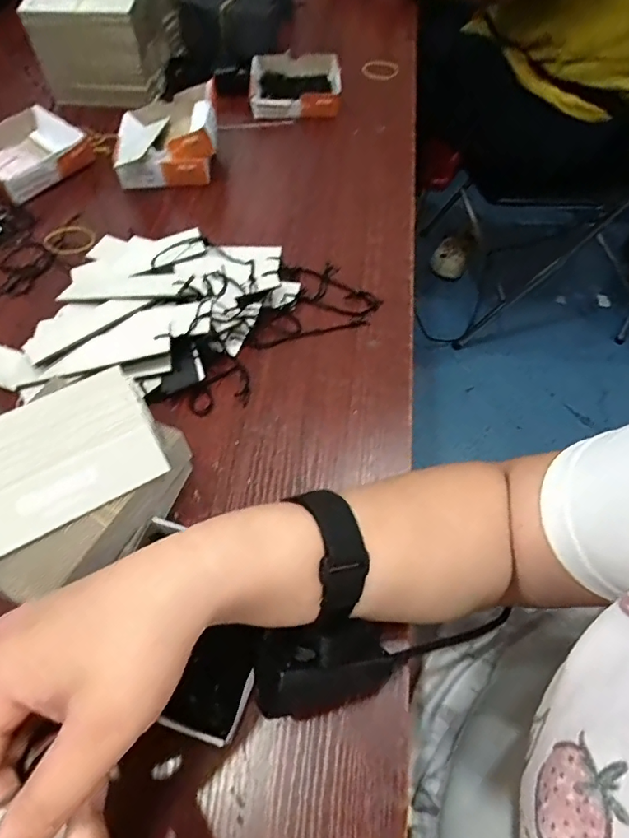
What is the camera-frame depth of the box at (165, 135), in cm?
58.2
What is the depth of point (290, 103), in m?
0.661
